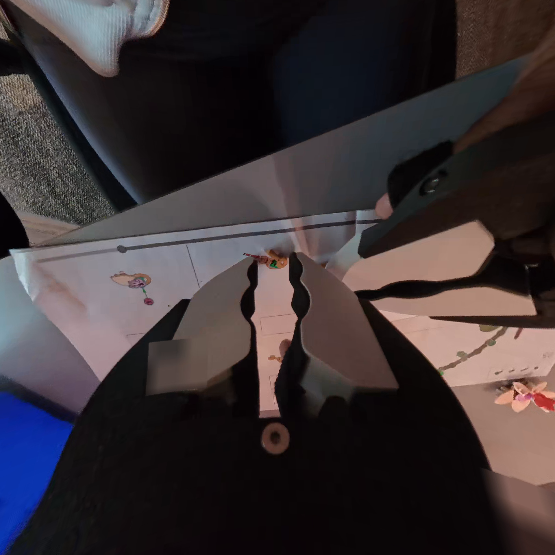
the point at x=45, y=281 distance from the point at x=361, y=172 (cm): 19.2
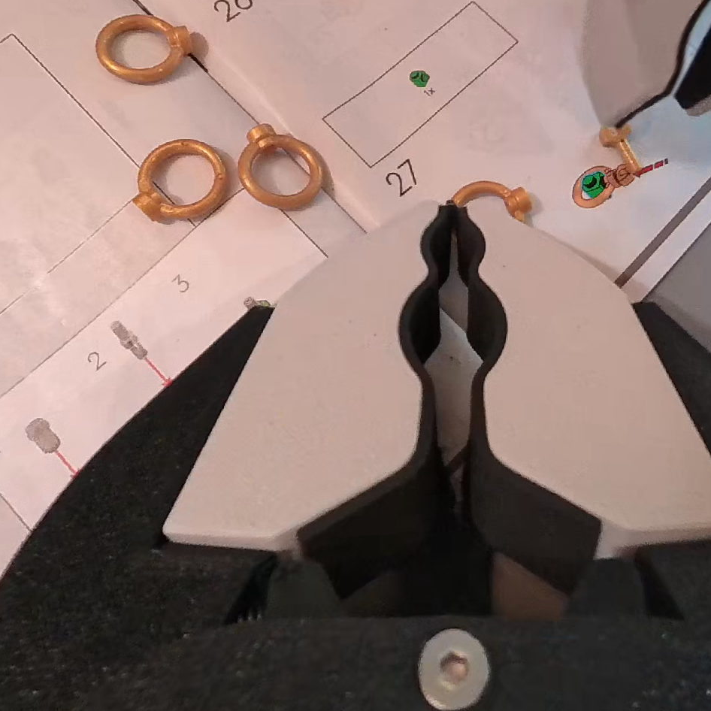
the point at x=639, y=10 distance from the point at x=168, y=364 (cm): 11.8
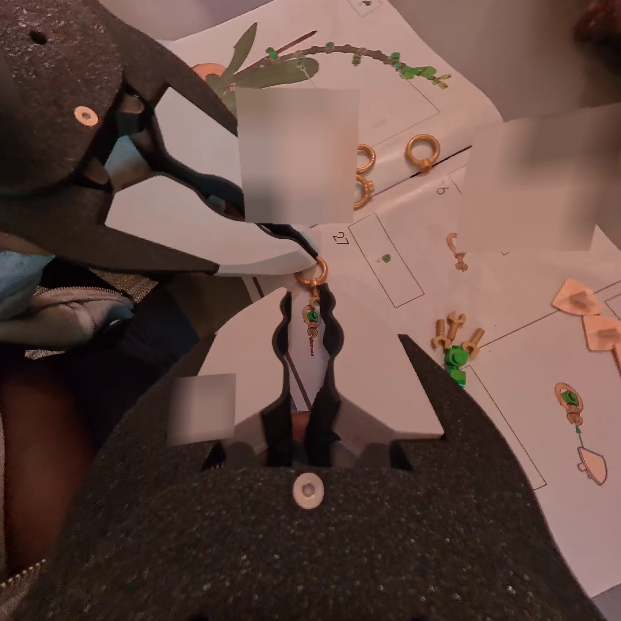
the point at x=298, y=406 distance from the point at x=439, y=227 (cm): 12.3
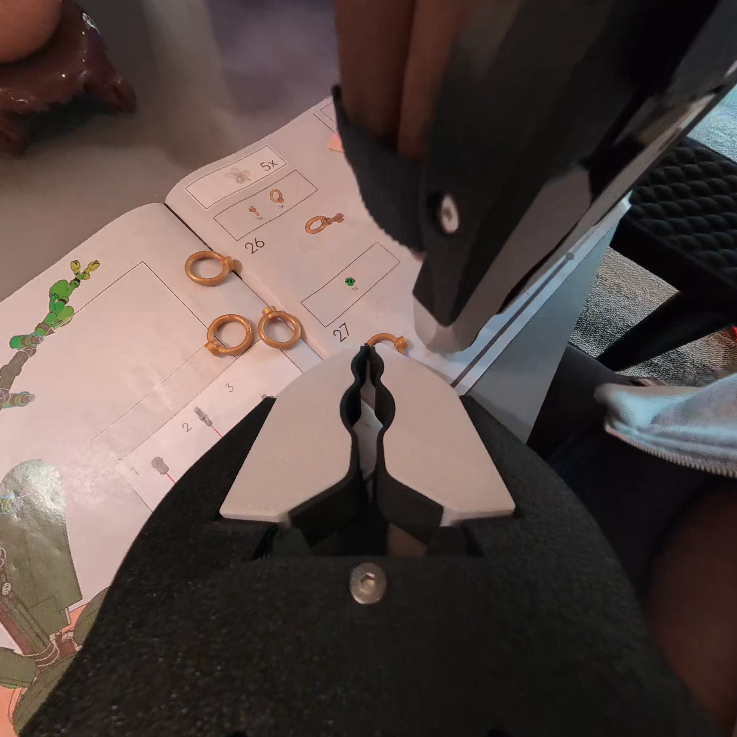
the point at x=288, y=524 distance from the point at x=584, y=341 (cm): 111.2
